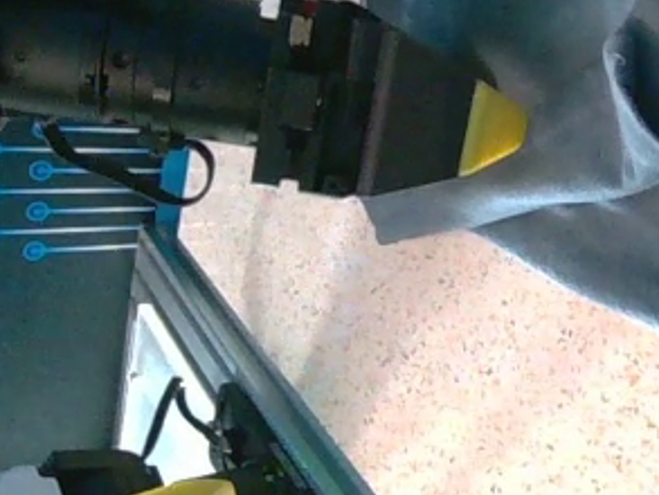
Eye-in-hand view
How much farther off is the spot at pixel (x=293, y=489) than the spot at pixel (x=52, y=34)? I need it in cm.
25.3 cm

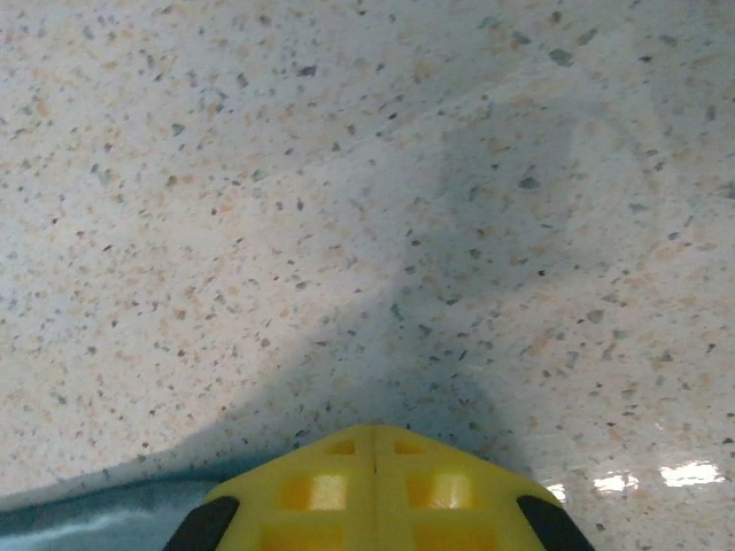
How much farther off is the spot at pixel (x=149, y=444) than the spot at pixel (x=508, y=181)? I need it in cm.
5.3 cm

